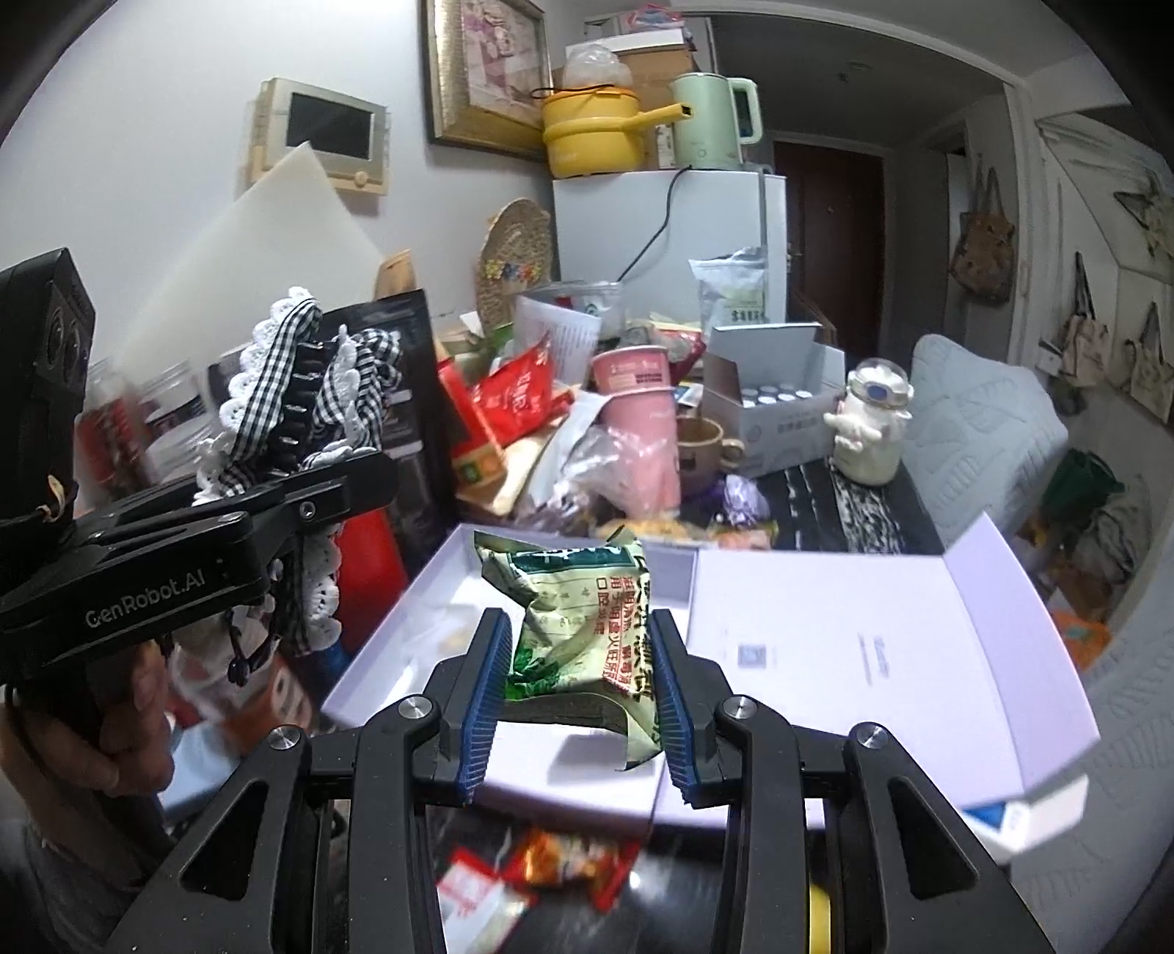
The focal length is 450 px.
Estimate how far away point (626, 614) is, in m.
0.112
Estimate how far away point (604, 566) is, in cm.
11.9
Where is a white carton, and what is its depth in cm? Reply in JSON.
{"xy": [780, 435], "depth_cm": 54.4}
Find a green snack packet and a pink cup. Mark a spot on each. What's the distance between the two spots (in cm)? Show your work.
Green snack packet: at (580, 667), depth: about 10.3 cm
Pink cup: at (625, 369), depth: about 43.5 cm
Difference across the image: about 17.7 cm
Depth difference = 43.5 - 10.3 = 33.2 cm
Total distance = sqrt(difference across the image^2 + depth difference^2) = sqrt(17.7^2 + 33.2^2) = 37.6 cm
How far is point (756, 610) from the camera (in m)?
0.291
